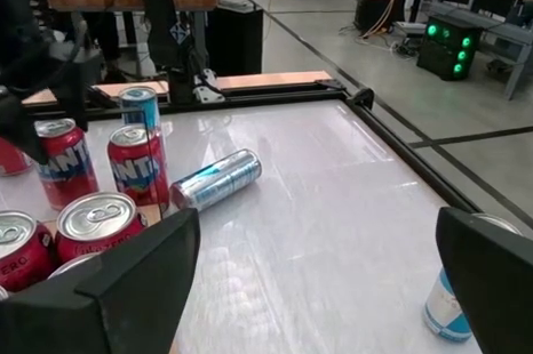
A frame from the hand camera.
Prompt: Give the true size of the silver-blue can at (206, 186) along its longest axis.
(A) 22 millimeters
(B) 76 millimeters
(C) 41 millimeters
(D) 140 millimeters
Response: D

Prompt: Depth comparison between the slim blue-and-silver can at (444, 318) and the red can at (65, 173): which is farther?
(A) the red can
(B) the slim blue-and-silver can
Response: A

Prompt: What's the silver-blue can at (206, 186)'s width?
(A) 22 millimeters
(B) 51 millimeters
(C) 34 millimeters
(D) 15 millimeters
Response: B

